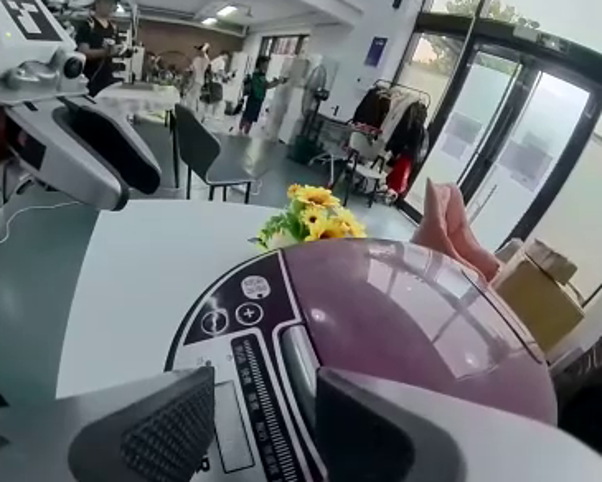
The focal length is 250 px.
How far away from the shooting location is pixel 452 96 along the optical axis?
8.912 ft

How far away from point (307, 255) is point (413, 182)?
3619 mm

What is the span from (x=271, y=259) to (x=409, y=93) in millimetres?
3651

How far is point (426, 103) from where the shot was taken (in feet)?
9.215

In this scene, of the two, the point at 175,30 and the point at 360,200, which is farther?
the point at 175,30

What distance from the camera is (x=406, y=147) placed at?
2918 millimetres

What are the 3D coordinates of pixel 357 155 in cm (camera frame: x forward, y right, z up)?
(296.6, 69.1, 102.9)

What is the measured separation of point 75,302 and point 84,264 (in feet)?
0.273

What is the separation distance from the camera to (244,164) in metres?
3.202

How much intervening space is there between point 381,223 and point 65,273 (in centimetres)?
304.5

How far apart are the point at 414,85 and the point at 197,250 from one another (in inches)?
156.38

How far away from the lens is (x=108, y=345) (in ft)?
0.858

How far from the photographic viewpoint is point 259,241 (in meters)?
0.473

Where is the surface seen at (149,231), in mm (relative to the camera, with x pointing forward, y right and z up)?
(454, -310, 21)

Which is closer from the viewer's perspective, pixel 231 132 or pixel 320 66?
pixel 320 66

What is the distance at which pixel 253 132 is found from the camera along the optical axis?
190.55 inches

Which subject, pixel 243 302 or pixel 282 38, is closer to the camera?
pixel 243 302

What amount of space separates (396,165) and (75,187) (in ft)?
10.893

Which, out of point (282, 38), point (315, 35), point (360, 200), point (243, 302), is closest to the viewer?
point (243, 302)

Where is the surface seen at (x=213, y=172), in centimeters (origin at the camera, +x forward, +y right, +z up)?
(151.7, -55.6, 44.8)

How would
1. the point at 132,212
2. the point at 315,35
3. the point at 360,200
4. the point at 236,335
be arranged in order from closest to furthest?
the point at 236,335, the point at 132,212, the point at 360,200, the point at 315,35

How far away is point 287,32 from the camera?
16.094ft

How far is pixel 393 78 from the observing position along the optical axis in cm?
334.7
